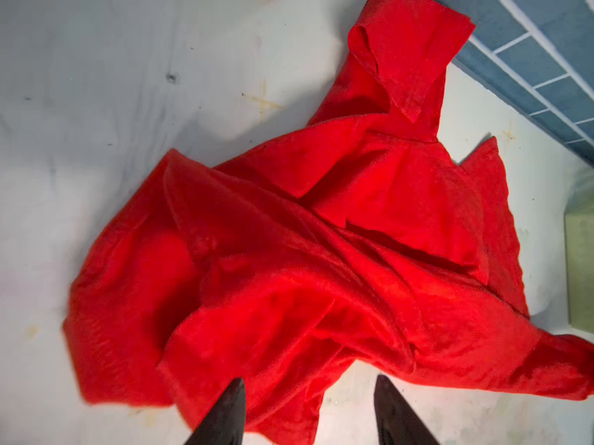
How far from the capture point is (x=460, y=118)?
0.898 ft

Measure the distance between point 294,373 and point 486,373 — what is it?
0.261m

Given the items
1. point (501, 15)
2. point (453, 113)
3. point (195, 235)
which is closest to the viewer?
point (195, 235)

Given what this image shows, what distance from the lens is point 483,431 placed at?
1.075 ft

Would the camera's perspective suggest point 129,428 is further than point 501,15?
No

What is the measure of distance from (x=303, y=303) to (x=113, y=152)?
0.485ft

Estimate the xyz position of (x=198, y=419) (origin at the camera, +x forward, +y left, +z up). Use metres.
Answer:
(0.154, 0.060, -0.114)

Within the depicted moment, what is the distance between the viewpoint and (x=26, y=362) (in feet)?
0.476

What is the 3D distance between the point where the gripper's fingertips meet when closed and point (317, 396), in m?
0.140

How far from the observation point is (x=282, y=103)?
19.4 cm

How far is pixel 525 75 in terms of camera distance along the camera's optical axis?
28.5 centimetres

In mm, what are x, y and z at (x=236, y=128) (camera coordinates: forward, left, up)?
(182, 42, 62)

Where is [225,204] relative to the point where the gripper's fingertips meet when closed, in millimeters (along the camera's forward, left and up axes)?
(57, 48, 63)

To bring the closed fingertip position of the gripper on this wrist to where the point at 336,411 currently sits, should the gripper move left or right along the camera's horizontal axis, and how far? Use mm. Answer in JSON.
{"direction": "right", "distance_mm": 31}

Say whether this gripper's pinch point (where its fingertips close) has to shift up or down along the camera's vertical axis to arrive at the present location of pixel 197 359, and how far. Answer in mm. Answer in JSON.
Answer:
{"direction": "down", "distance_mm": 27}

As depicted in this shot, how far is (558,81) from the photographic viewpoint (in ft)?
0.938

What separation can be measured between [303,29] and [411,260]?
0.206 metres

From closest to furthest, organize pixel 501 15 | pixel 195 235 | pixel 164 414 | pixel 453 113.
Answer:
pixel 195 235 → pixel 164 414 → pixel 501 15 → pixel 453 113

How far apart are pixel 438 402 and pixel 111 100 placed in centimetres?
41.1

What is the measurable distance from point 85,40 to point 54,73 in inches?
0.95

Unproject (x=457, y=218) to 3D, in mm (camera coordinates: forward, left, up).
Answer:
(253, -171, 4)

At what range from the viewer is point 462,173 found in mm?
270

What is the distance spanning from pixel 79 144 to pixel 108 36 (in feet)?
0.199

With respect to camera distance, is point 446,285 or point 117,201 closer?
point 117,201

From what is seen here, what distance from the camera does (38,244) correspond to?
145mm

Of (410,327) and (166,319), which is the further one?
(410,327)

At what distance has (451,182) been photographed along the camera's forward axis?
0.257 metres
